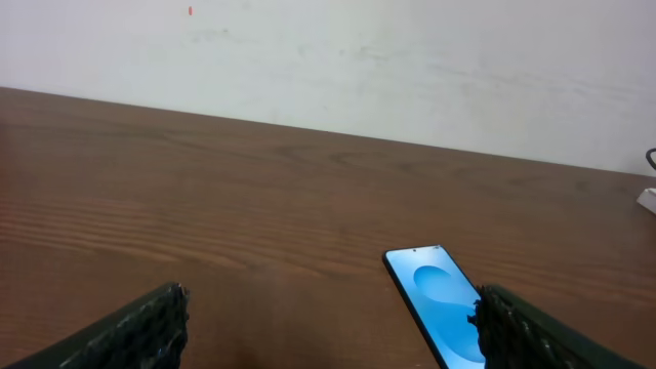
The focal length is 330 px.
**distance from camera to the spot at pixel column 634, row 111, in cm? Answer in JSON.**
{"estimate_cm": 61.9}

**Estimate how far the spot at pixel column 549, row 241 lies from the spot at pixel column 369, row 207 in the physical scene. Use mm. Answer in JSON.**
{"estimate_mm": 239}

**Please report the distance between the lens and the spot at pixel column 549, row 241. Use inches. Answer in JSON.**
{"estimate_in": 16.9}

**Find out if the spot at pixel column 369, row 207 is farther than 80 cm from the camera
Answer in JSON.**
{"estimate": false}

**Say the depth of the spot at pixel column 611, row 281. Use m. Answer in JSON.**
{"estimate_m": 0.378}

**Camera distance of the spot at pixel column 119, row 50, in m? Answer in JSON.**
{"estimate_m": 0.542}

